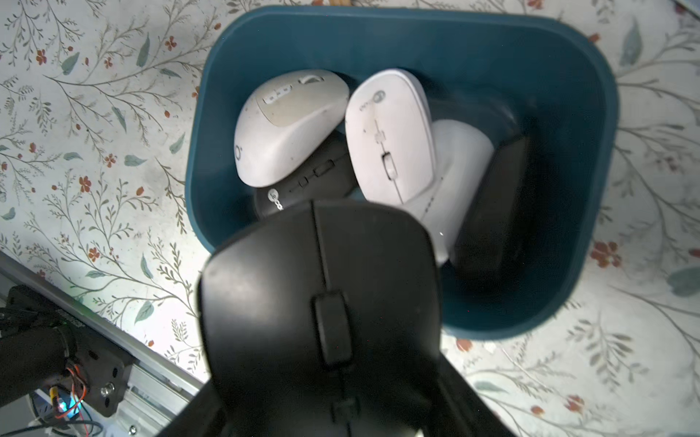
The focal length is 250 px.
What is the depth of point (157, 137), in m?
0.267
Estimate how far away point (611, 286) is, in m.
0.174
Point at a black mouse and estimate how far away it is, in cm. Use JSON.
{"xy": [324, 176], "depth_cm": 19.5}
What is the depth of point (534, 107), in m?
0.165
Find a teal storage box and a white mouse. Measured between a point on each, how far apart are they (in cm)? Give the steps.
Teal storage box: pixel (504, 71), depth ≈ 15.8 cm
White mouse: pixel (292, 111), depth ≈ 17.2 cm
Gap in the image plane ≈ 14.1 cm
Depth gap = 17.2 − 15.8 = 1.4 cm
Straight-line distance = √(gap in the image plane² + depth gap²) = √(14.1² + 1.4²) = 14.2 cm
